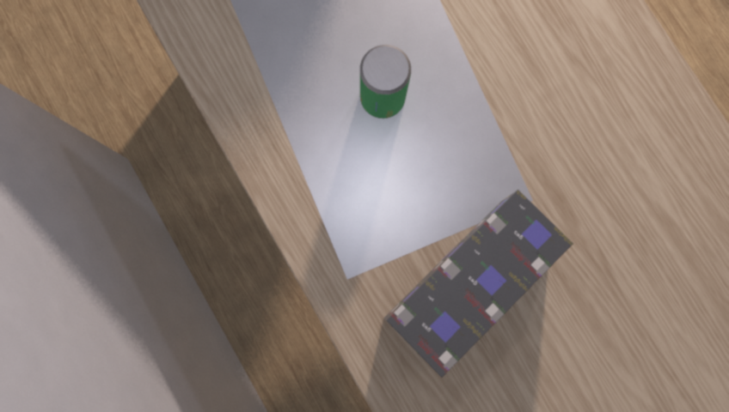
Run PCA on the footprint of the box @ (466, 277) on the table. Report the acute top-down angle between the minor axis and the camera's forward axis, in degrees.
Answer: 44°.
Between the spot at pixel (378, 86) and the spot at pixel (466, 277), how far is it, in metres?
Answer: 0.263 m.
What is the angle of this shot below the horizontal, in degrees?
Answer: 82°.
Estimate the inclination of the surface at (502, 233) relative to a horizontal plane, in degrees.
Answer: 0°.
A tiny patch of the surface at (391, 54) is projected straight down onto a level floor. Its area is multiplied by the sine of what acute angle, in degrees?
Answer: 90°.
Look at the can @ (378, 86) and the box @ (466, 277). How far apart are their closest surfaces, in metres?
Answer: 0.193 m.
